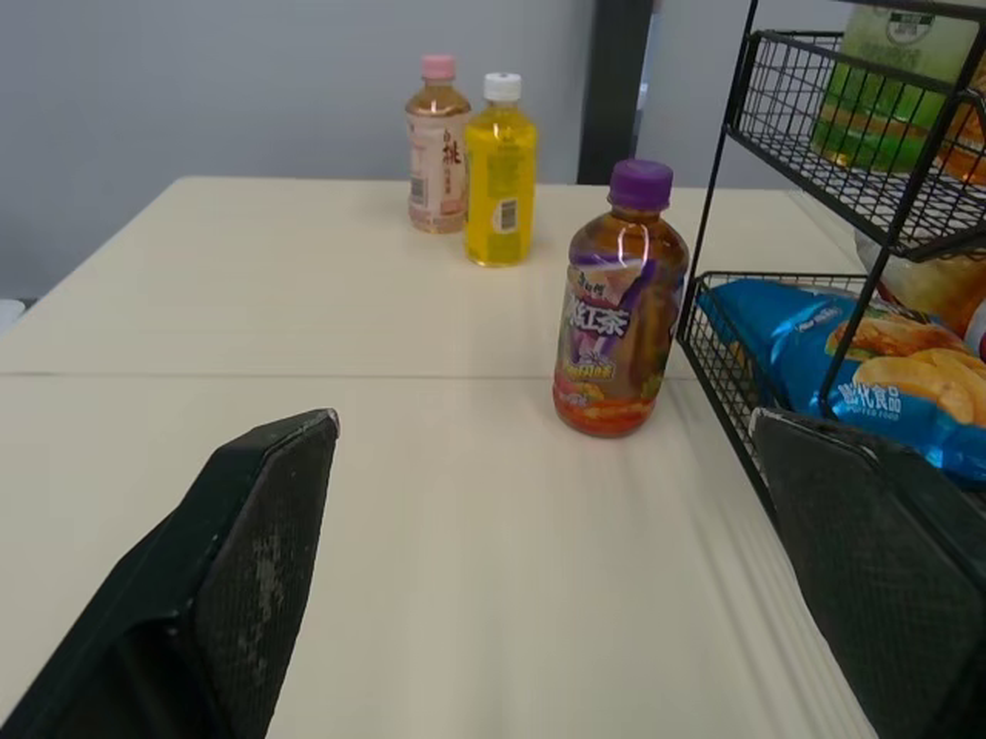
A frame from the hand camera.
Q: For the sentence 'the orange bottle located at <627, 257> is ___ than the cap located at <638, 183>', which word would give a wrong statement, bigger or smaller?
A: smaller
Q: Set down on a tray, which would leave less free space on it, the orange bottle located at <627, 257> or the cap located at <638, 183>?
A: the orange bottle
